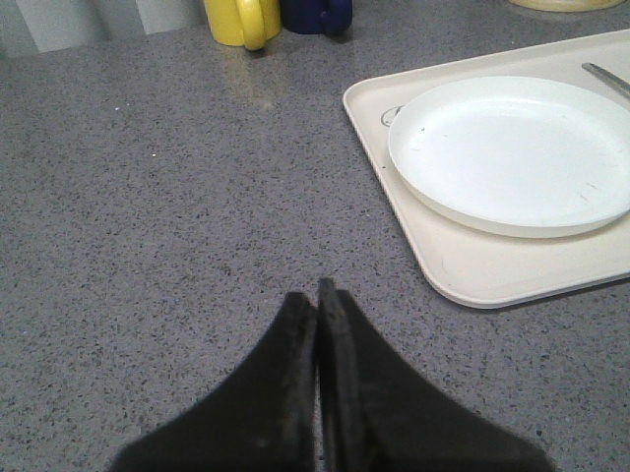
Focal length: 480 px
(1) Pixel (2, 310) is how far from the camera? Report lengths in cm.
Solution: approximately 31.3 cm
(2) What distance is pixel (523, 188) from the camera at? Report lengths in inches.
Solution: approximately 13.5 in
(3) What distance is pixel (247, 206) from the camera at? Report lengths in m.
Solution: approximately 0.362 m
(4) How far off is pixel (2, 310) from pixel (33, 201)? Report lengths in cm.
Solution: approximately 11.2 cm
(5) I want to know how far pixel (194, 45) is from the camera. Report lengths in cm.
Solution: approximately 58.8 cm
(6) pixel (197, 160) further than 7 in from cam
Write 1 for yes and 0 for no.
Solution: 1
